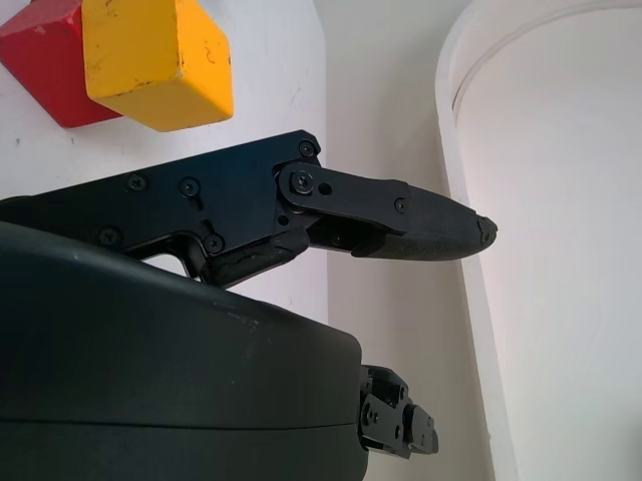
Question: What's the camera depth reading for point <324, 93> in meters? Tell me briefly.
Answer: Looks like 0.925 m.

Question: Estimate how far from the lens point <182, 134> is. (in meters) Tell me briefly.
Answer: About 0.335 m from the camera.

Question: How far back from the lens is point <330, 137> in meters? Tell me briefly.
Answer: 0.900 m.

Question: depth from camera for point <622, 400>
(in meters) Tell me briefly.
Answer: 0.550 m or so.

